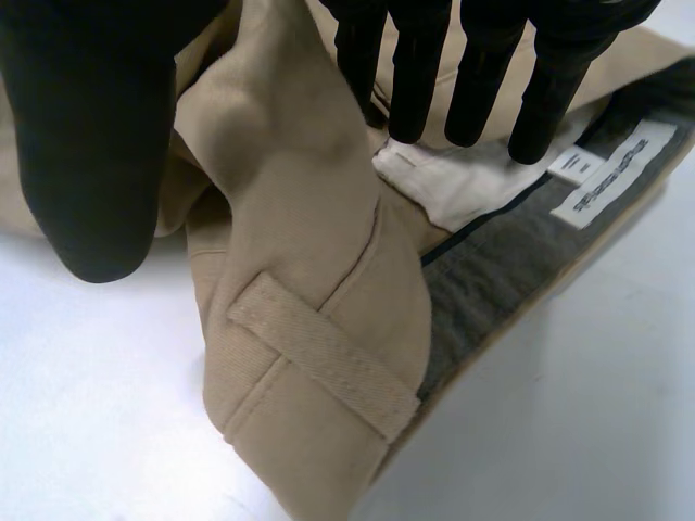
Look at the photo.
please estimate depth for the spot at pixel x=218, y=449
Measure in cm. Approx. 18 cm
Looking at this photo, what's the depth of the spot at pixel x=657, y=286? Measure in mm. Approx. 203 mm
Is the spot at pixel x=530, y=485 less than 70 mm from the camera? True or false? False
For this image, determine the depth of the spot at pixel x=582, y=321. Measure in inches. Approx. 8 in
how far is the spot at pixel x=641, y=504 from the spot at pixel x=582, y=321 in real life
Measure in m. Approx. 0.07 m
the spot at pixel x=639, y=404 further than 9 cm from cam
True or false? True
